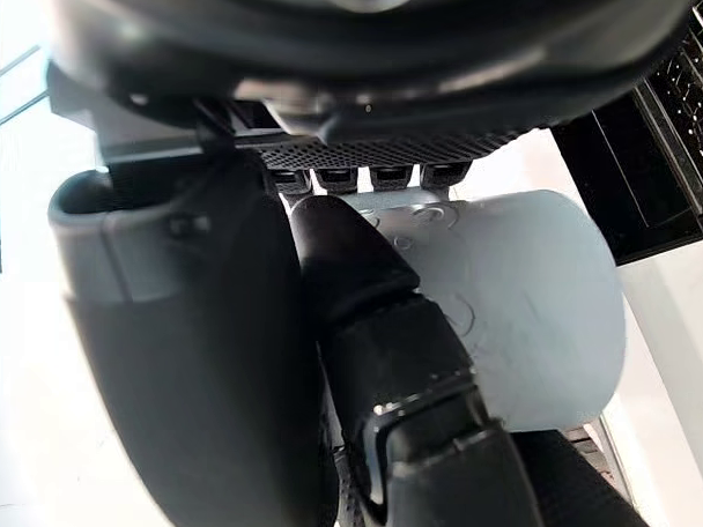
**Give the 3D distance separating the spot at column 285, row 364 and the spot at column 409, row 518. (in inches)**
Roughly 1.1 inches

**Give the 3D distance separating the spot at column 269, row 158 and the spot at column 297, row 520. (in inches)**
Roughly 2.9 inches

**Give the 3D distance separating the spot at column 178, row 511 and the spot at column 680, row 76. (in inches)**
Roughly 24.0 inches

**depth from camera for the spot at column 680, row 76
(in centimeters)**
Roughly 40.6 centimeters

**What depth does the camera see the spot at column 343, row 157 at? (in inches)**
Roughly 3.2 inches

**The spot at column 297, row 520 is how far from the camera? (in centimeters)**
Roughly 6.6 centimeters

